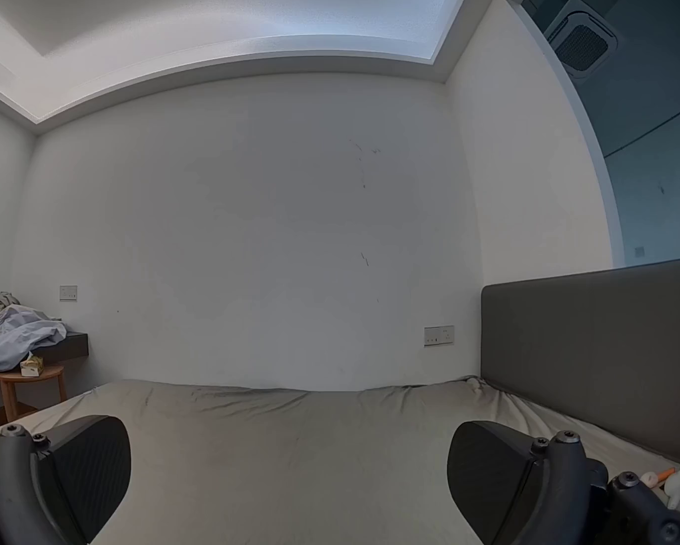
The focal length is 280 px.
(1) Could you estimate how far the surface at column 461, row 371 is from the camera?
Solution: 1411 millimeters, roughly.
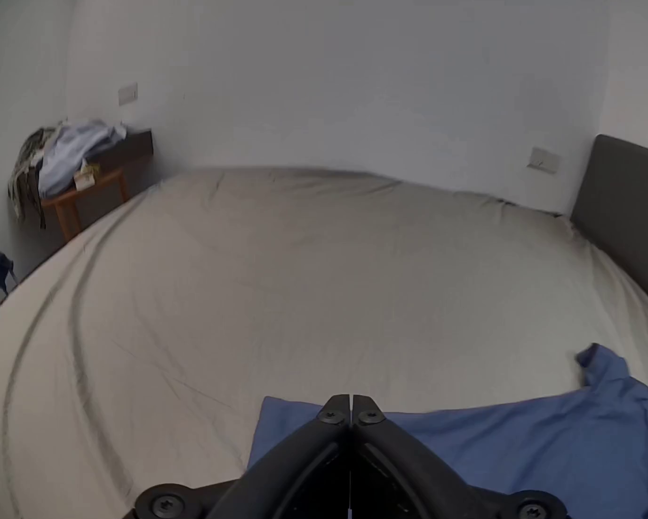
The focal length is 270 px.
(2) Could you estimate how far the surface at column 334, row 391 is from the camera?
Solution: 298 millimeters, roughly.
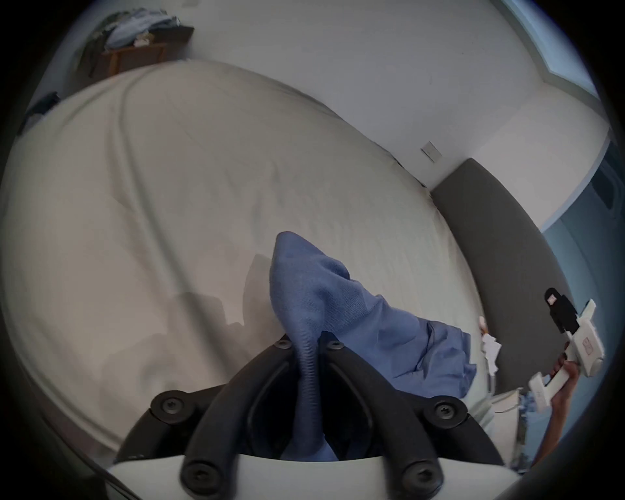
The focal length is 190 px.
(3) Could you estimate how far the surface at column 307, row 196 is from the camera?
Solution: 309 millimeters, roughly.
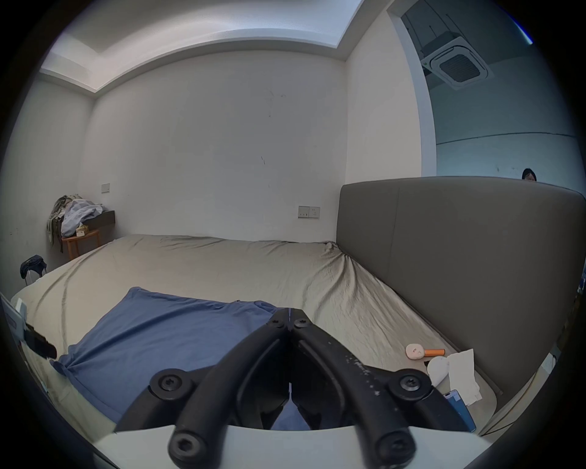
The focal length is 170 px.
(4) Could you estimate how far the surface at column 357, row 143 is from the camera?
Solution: 1095 millimeters, roughly.
